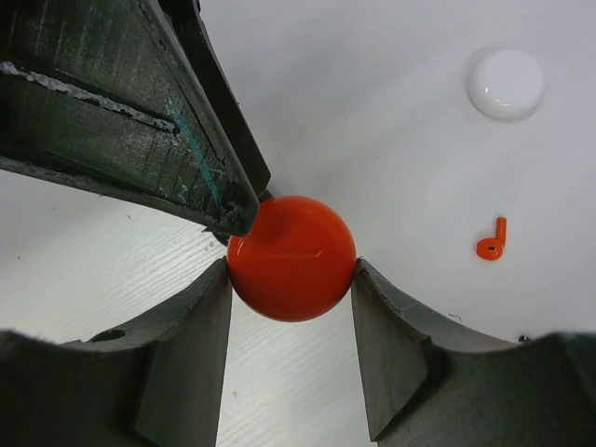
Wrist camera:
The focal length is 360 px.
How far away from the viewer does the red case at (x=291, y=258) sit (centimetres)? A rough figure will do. 13 cm.
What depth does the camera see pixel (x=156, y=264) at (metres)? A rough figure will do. 0.27 m.
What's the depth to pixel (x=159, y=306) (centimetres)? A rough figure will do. 10 cm.
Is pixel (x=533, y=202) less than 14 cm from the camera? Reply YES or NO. NO.
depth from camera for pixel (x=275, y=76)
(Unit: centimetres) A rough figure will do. 28 cm.
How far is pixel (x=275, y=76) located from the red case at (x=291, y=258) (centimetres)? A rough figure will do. 20 cm.
